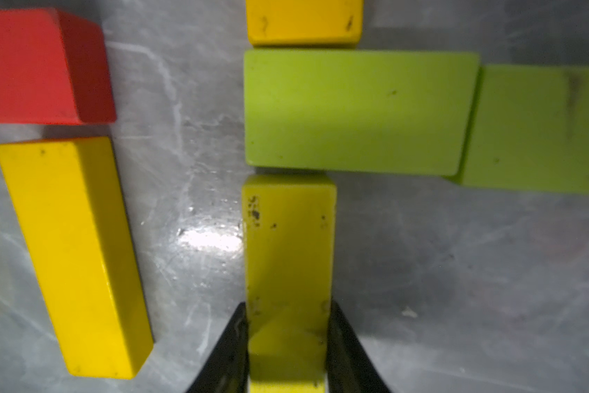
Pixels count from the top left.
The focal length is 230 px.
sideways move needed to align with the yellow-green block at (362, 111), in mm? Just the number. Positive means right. 22
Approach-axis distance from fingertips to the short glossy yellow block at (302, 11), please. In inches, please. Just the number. 0.3
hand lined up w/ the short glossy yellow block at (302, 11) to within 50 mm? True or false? False.
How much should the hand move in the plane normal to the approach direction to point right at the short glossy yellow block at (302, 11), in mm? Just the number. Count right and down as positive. (5, -97)
